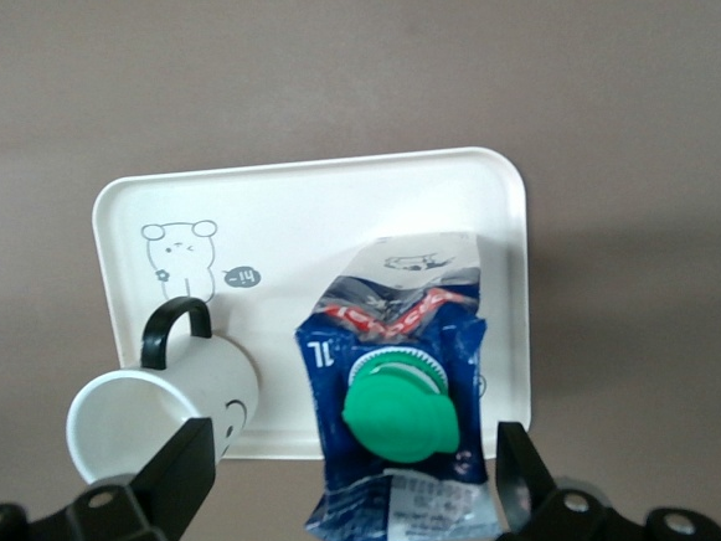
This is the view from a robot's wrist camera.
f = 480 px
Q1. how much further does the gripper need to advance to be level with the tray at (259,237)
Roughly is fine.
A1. 19 cm

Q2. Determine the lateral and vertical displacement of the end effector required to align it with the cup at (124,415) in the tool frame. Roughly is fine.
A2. 17 cm to the left and 7 cm down

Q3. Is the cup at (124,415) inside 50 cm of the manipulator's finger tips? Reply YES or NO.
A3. YES

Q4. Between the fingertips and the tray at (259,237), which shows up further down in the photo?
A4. the fingertips

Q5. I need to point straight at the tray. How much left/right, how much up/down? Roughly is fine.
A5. 8 cm to the left and 5 cm up

